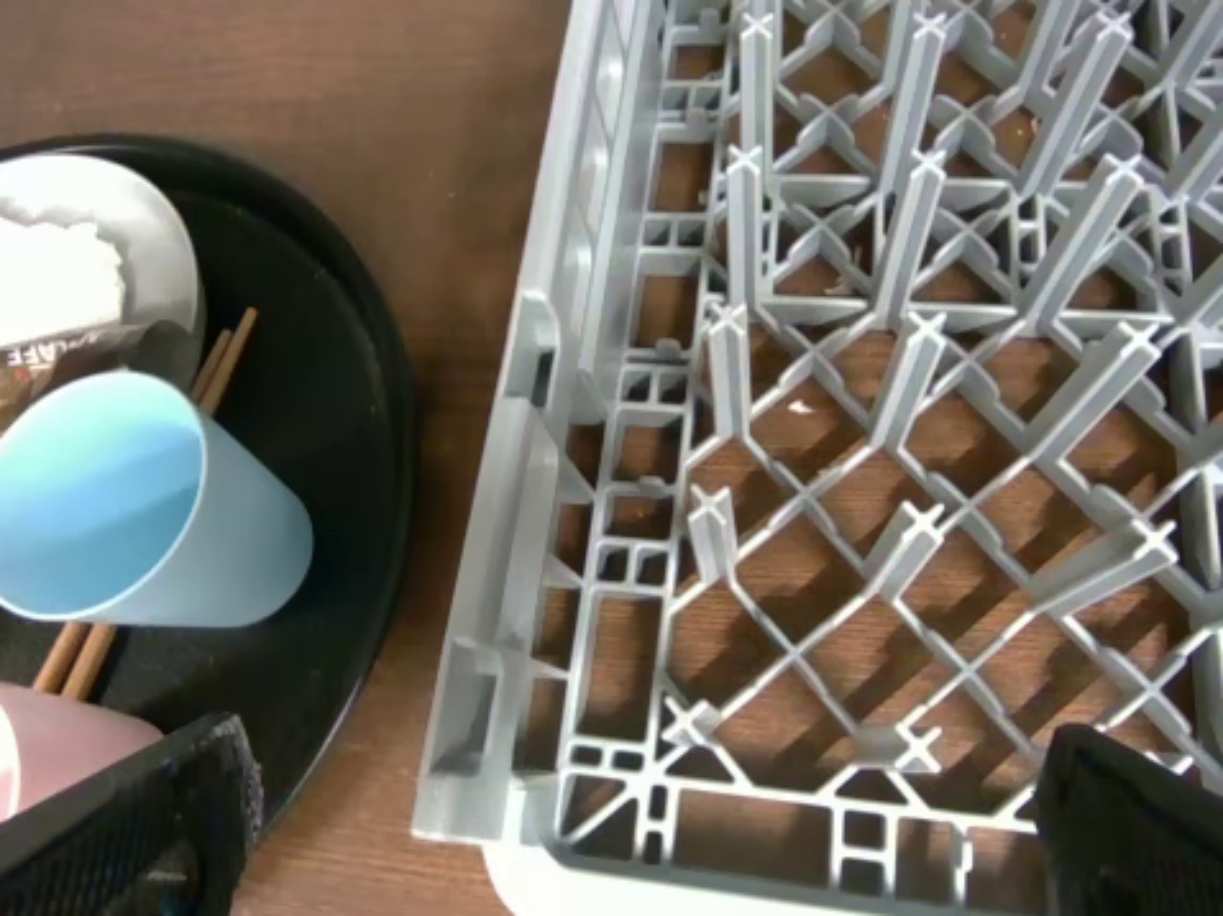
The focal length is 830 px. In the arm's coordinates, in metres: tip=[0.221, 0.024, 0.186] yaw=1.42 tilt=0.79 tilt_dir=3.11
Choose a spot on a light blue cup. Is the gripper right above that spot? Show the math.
Light blue cup: at (134, 523)
Spot straight below the gripper: (716, 767)
Offset right in the picture ≈ -0.201 m
Offset up in the picture ≈ 0.080 m
Picture right, in the arm's axes = (cos(yaw), sin(yaw)) = (cos(1.42), sin(1.42)) = (0.150, 0.989)
Picture up, in the arm's axes = (-sin(yaw), cos(yaw)) = (-0.989, 0.150)
Move = offset right × picture right + offset up × picture up = -0.201 × (0.150, 0.989) + 0.080 × (-0.989, 0.150) = (-0.109, -0.187) m
Target = tip + move = (0.221, 0.024) + (-0.109, -0.187) = (0.112, -0.163) m
Distance to move = √((-0.109)² + (-0.187)²) = 0.216 m
Lined up (within 0.02 m)? 0.216 ≥ 0.02, so no
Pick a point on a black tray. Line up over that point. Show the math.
Black tray: at (318, 410)
Spot straight below the gripper: (716, 767)
Offset right in the picture ≈ -0.159 m
Offset up in the picture ≈ 0.137 m
Picture right, in the arm's axes = (cos(yaw), sin(yaw)) = (cos(1.42), sin(1.42)) = (0.150, 0.989)
Picture up, in the arm's axes = (-sin(yaw), cos(yaw)) = (-0.989, 0.150)
Move = offset right × picture right + offset up × picture up = -0.159 × (0.150, 0.989) + 0.137 × (-0.989, 0.150) = (-0.159, -0.137) m
Target = tip + move = (0.221, 0.024) + (-0.159, -0.137) = (0.062, -0.113) m
Distance to move = √((-0.159)² + (-0.137)²) = 0.210 m
Lined up already (within 0.02 m)? 0.210 ≥ 0.02, so no
